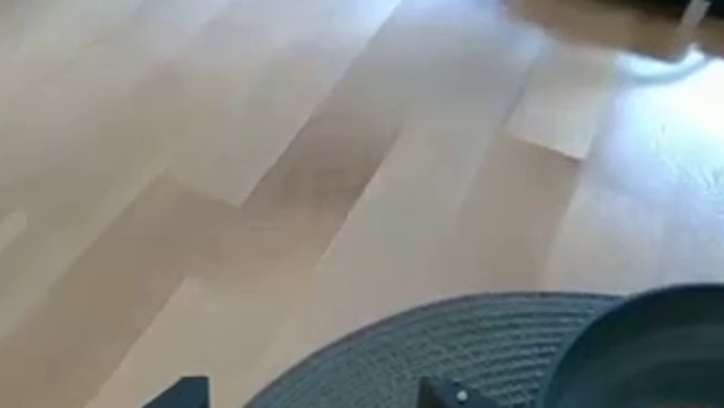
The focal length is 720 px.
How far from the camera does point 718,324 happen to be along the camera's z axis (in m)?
0.31

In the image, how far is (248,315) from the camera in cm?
30.3

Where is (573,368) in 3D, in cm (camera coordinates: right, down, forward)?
(7.9, 6.3, 28.3)

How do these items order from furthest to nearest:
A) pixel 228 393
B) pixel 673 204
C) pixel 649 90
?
pixel 649 90 > pixel 673 204 > pixel 228 393

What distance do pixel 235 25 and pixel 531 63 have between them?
0.600 ft

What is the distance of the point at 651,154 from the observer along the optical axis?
1.379 ft

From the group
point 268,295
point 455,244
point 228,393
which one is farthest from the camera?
point 455,244

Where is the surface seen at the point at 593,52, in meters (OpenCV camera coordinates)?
(0.140, -0.092, 0.487)

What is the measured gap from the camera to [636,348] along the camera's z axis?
298 millimetres

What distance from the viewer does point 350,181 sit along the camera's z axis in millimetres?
373

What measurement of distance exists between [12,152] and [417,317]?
0.722 ft

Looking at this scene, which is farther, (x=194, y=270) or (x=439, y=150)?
(x=439, y=150)

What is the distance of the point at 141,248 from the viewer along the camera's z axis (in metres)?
0.32

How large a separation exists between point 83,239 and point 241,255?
7.4 centimetres

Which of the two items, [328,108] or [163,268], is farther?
[328,108]

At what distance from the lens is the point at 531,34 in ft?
1.62

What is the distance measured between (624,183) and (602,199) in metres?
0.02

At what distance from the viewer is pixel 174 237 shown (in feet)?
1.08

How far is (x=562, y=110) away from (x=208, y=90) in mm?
201

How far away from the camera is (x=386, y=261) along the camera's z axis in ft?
1.11

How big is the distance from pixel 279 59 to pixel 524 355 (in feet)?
0.76

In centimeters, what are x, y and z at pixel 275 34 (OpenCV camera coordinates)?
(-5.6, -10.4, 46.0)
